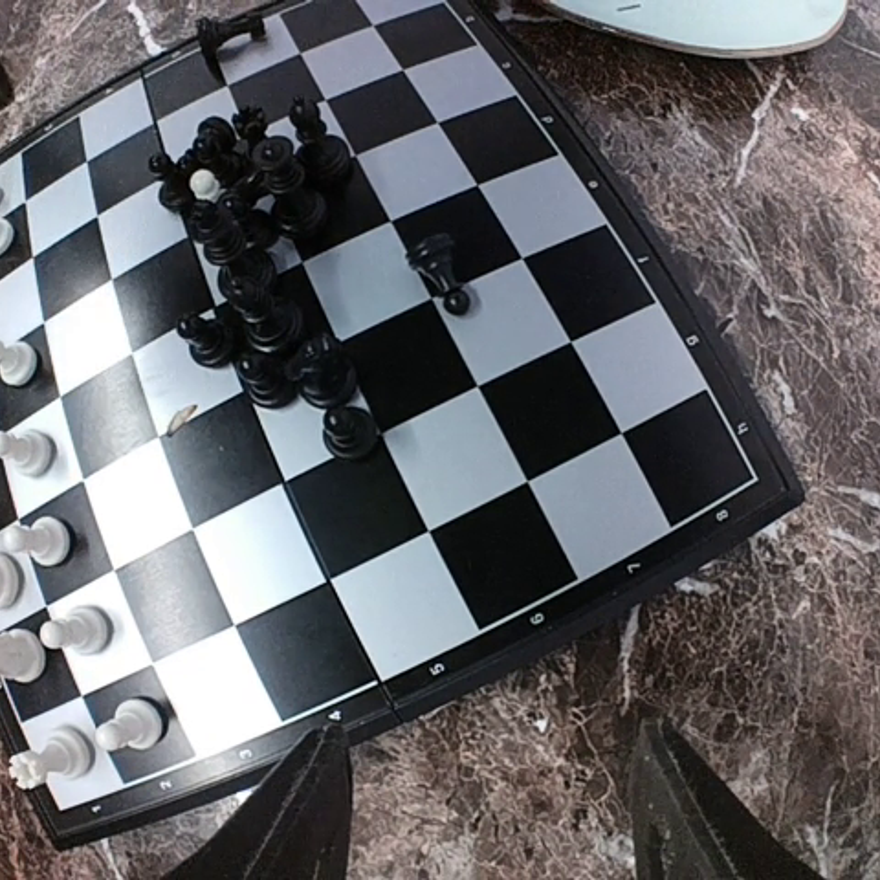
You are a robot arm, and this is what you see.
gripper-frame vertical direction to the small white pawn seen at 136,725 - down
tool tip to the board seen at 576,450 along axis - 10.1 centimetres
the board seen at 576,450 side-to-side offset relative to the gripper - 2.5 centimetres right
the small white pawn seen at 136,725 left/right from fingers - 10.4 centimetres left
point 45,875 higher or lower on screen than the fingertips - lower
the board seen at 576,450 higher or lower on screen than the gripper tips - higher
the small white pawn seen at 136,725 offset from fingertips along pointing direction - 3.9 centimetres
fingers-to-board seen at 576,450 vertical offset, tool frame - 0.7 centimetres up
